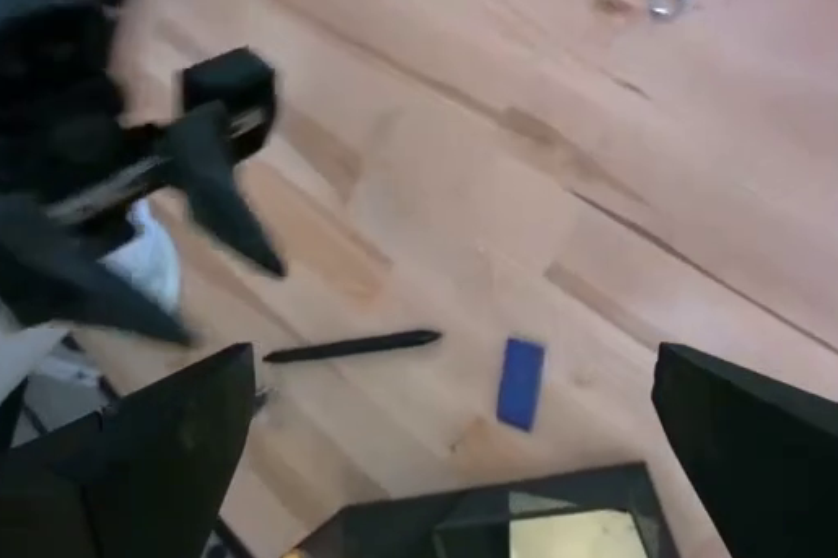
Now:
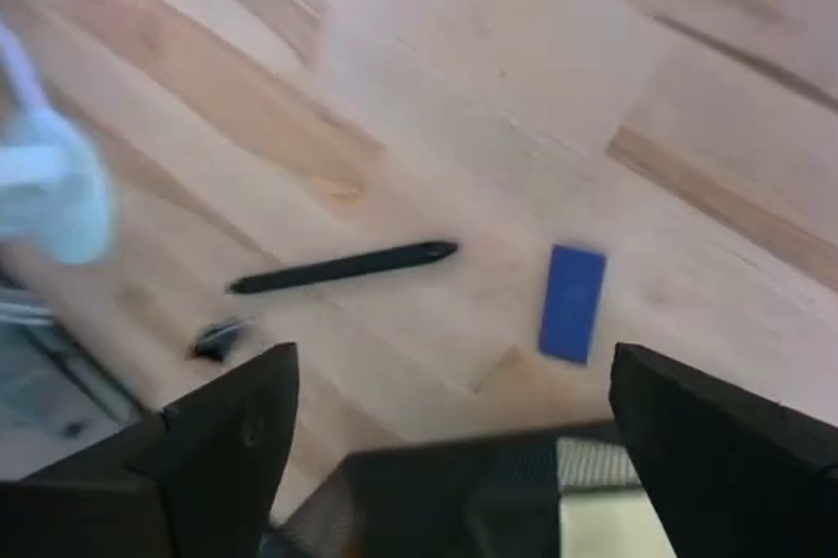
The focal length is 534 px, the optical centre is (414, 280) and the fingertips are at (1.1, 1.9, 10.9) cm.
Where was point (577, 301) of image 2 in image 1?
[525, 381]
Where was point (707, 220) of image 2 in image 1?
[612, 327]
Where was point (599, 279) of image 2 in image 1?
[540, 365]
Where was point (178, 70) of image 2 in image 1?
[253, 199]
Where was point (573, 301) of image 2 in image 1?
[522, 381]
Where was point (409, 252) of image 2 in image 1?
[404, 337]
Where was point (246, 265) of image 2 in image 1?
[279, 342]
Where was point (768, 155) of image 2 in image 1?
[646, 286]
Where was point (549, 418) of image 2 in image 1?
[504, 476]
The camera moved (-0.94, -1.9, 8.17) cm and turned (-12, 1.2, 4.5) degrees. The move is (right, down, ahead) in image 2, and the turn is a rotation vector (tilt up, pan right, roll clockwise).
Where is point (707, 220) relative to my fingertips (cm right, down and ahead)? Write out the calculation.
Same point in image 1: (612, 327)
Lens distortion: small
Corrected for the turn = (612, 327) rotated by (12, -1.2, -4.5) degrees = (599, 200)
Disparity in x = 599 - 707 = -108 px
Pixels from centre = 599 - 414 = 185 px
Depth = (focal length · move right - pixels from centre · move ahead) / disparity = (534 · (-0.94) - 185 · 8.17) / (-108) = (-501.96 - 1511.45) / (-108) = -2013.41 / (-108) = 18.6 cm
Right of the camera = (x - centre x) · depth / focal length = (707 - 414) · 18.6 / 534 = 10.2 cm
Down from the camera = (y - centre y) · depth / focal length = (220 - 280) · 18.6 / 534 = -2.1 cm
From the fingertips = (right, down, depth) - fingertips = (10.2, -2.1, 18.6) - (1.1, 1.9, 10.9) = (9.1, -4.0, 7.7) cm
Is that point where the fingertips would close? no
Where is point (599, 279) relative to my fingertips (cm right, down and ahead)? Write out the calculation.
Same point in image 1: (540, 365)
Lens distortion: small
Corrected for the turn = (540, 365) rotated by (12, -1.2, -4.5) degrees = (529, 243)
Disparity in x = 529 - 599 = -70 px
Pixels from centre = 529 - 414 = 115 px
Depth = (focal length · move right - pixels from centre · move ahead) / disparity = (534 · (-0.94) - 115 · 8.17) / (-70) = (-501.96 - 939.55) / (-70) = -1441.51 / (-70) = 20.6 cm
Right of the camera = (x - centre x) · depth / focal length = (599 - 414) · 20.6 / 534 = 7.1 cm
Down from the camera = (y - centre y) · depth / focal length = (279 - 280) · 20.6 / 534 = 0.0 cm
From the fingertips = (right, down, depth) - fingertips = (7.1, 0.0, 20.6) - (1.1, 1.9, 10.9) = (6.0, -1.9, 9.7) cm
Is that point where the fingertips would close? no
